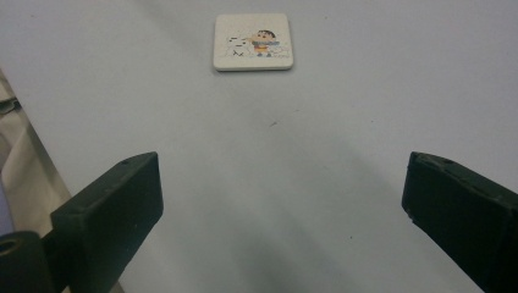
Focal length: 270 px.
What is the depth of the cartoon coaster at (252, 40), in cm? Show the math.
True span ≈ 5.6 cm
Opposite edges: (215, 42), (290, 42)
Span in pixels = 290 - 215 = 75 px
Distance = focal length · true span / span in pixels = 270 · 5.6 / 75 = 20.2 cm
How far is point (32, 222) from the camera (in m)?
0.153
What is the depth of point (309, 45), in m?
0.204
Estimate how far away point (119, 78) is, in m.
0.190
